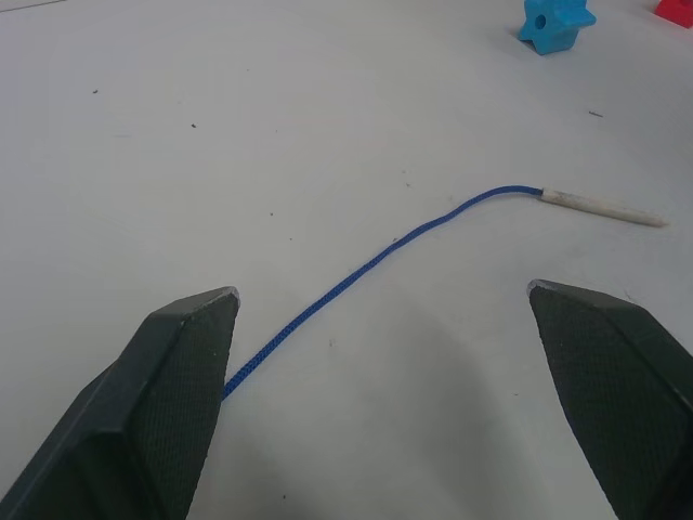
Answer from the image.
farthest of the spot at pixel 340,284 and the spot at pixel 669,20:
the spot at pixel 669,20
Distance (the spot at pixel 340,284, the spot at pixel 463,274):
4.2cm
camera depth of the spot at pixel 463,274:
14.2cm
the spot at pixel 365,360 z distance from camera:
12.1cm
